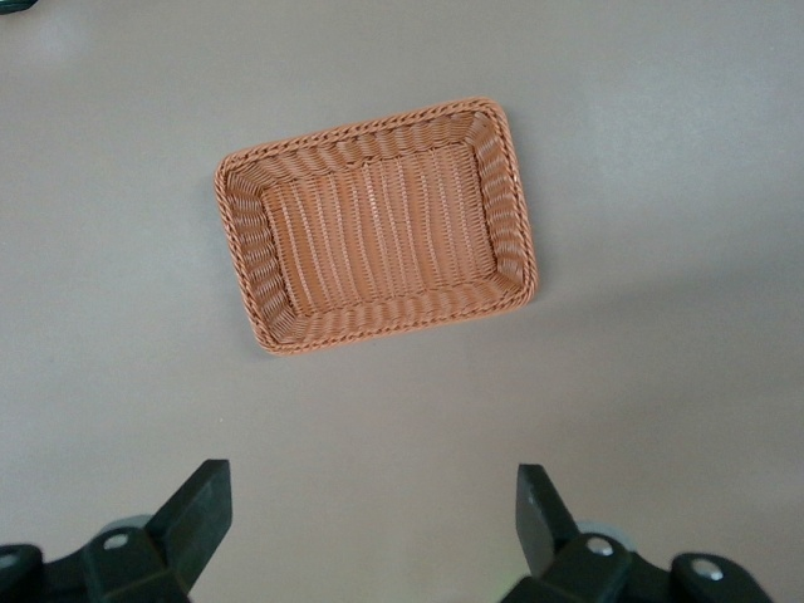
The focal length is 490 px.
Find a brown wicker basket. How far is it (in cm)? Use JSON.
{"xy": [378, 226], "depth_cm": 61.9}
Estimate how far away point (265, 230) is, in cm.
61.9
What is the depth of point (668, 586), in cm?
9.8
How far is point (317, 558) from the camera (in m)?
0.69
